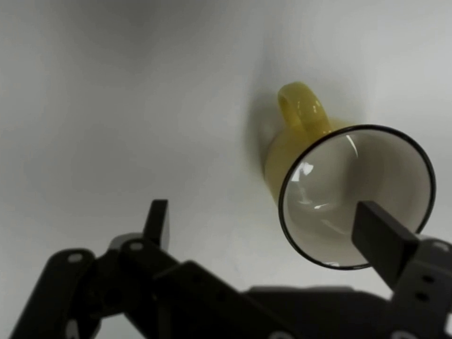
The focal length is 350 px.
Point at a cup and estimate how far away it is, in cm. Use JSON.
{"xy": [338, 164], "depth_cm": 29.5}
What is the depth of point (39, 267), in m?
0.333
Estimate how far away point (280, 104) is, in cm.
27.4
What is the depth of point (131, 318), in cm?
11.4
